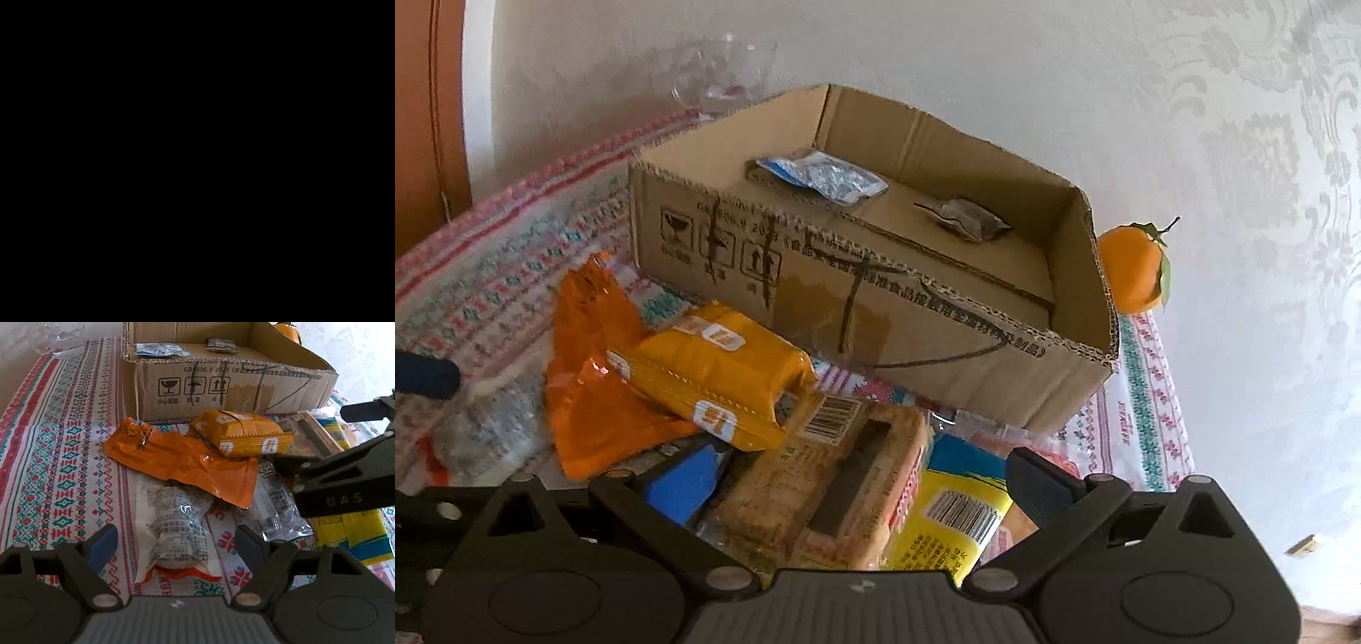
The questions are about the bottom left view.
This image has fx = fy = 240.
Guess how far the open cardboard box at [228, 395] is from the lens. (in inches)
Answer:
Somewhere near 9.1 inches.
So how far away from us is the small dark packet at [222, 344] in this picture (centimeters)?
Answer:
Somewhere near 34.8 centimeters.
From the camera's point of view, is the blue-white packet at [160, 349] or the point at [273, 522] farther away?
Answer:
That's the blue-white packet at [160, 349].
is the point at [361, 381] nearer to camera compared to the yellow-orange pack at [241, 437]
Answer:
Nope.
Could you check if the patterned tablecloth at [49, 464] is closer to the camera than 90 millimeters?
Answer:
Nope.
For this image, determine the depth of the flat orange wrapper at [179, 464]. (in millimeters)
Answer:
Close to 181 millimeters.
